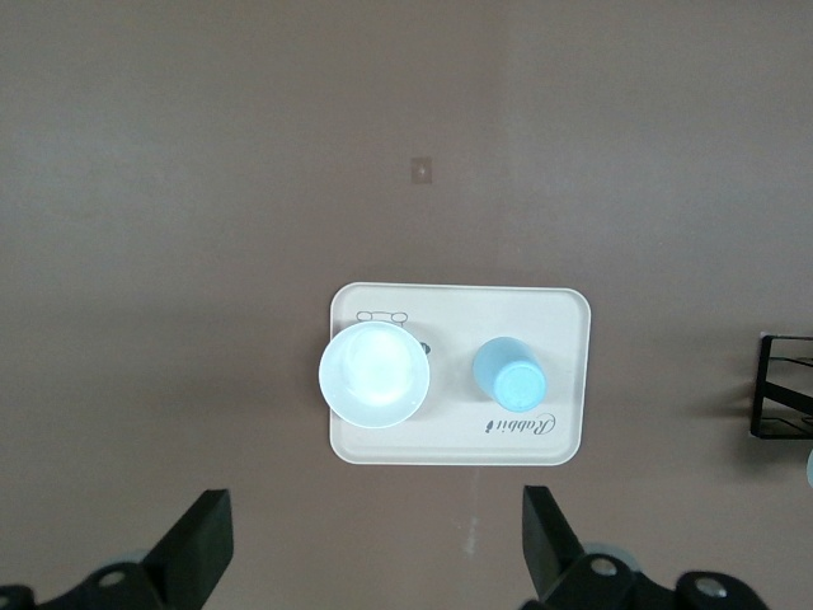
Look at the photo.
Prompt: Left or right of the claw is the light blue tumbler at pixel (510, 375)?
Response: Right, no doubt.

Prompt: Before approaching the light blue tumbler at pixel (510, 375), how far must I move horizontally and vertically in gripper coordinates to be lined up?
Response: Move 11.3 centimetres to the right and 3.5 centimetres down.

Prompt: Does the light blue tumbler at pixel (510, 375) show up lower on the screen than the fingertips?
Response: No.

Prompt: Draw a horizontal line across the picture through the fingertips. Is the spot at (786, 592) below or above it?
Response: In the picture, the spot at (786, 592) is below the fingertips.

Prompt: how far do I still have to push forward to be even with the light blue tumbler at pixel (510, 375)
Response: 34.4 centimetres along the approach axis.

